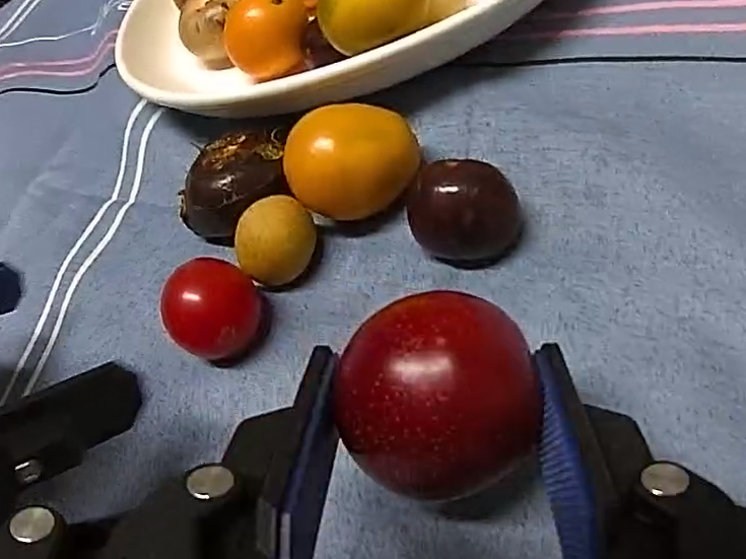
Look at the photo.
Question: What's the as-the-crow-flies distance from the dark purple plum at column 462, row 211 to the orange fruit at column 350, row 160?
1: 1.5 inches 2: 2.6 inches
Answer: 1

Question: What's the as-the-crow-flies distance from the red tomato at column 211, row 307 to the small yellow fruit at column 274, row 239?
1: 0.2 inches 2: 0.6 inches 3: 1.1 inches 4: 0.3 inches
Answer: 3

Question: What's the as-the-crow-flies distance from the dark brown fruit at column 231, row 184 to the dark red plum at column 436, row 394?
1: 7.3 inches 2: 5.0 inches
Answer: 2

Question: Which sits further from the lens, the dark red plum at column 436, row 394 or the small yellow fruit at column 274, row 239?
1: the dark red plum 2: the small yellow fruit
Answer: 2

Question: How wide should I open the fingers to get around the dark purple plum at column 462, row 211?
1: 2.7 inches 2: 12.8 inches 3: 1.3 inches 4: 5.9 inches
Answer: 3

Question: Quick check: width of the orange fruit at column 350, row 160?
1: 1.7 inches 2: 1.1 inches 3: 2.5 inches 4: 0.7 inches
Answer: 1

